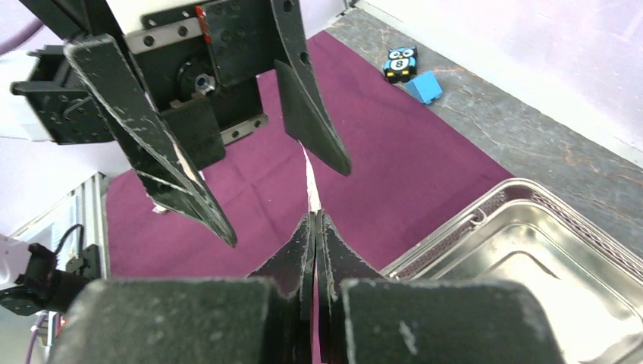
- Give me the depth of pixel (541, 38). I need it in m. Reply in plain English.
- In this image, the depth of pixel (541, 38) is roughly 0.40 m.
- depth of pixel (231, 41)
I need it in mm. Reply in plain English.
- Pixel (231, 41) lies at roughly 204 mm from the camera.
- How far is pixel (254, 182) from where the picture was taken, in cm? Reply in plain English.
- Pixel (254, 182) sits 56 cm from the camera.
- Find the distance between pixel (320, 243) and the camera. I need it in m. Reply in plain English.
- Seen from the camera, pixel (320, 243) lies at a depth of 0.11 m.
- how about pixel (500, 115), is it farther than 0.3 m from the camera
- Yes
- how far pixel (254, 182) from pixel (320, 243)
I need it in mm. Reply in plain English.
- From pixel (254, 182) to pixel (320, 243) it is 468 mm.
